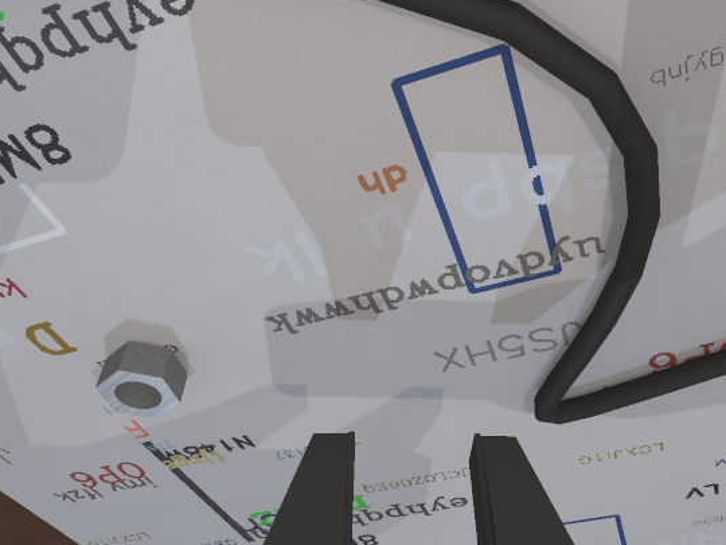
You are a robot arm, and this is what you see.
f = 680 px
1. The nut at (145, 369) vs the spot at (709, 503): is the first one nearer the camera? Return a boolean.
True
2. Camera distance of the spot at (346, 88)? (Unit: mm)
Approximately 109 millimeters
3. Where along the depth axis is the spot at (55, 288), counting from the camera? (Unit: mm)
Approximately 143 millimeters
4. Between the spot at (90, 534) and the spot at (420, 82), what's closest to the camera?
The spot at (420, 82)
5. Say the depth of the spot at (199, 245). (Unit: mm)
Approximately 133 millimeters
